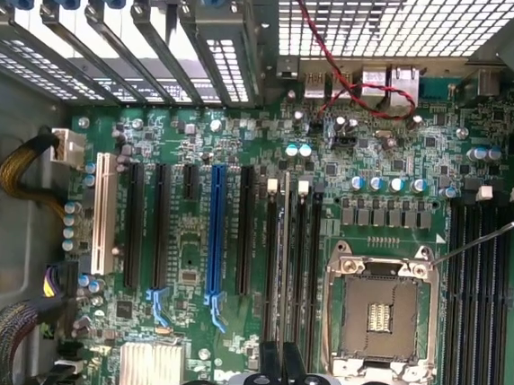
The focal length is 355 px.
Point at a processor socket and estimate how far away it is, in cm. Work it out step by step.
Location: (379, 314)
Endpoints: (377, 372), (383, 256)
Span in pixels = √((383 - 377)² + (372 - 256)²) = 116 px
Real span ≈ 8.0 cm
Distance from the camera = focal length × real span / span in pixels = 355 × 8.0 / 116 = 24.5 cm
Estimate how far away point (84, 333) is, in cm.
26.1
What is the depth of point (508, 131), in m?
0.240
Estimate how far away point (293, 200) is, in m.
0.248
